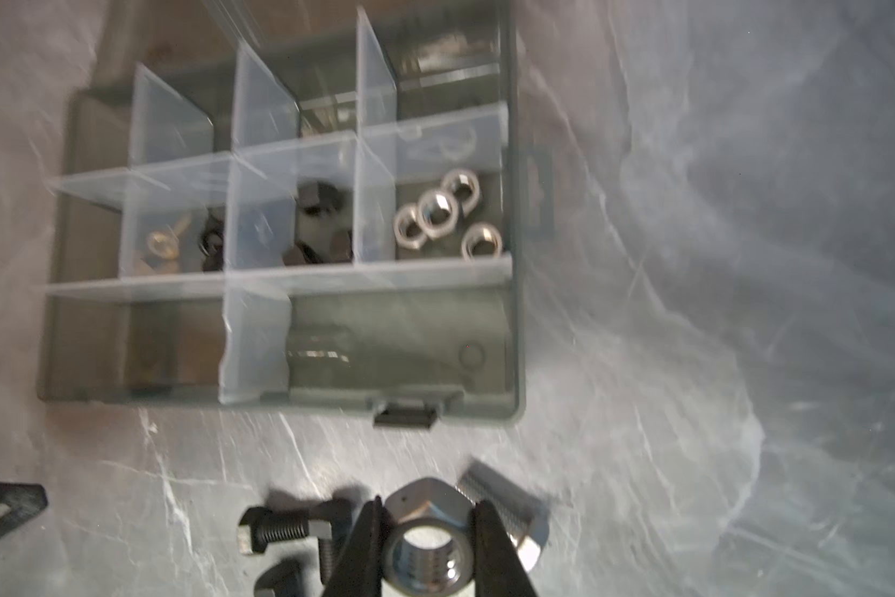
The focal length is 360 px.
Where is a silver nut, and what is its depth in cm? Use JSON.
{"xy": [438, 209], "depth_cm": 22.0}
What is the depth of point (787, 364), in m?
0.174
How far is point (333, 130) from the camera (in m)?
0.247
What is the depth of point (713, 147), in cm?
19.1
